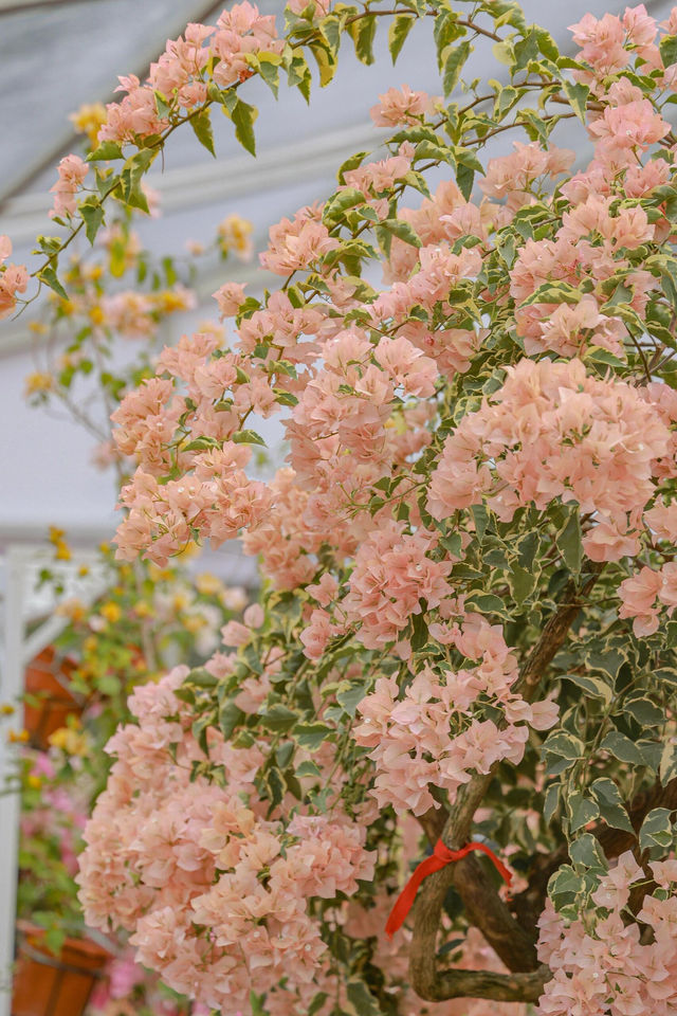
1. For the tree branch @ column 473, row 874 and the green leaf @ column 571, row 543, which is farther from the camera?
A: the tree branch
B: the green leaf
A: the tree branch
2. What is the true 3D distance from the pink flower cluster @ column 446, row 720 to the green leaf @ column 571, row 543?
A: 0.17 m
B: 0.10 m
A: 0.17 m
